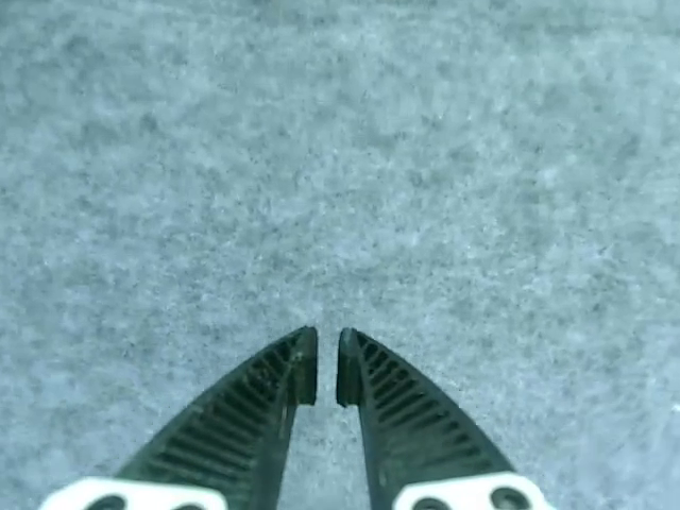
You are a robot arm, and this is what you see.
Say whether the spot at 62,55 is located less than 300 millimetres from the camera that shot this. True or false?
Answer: True.
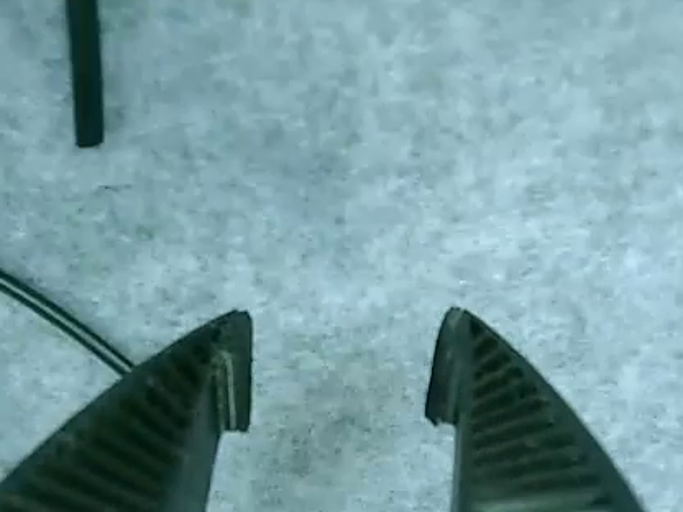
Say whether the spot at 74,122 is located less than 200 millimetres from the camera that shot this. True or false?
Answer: True.
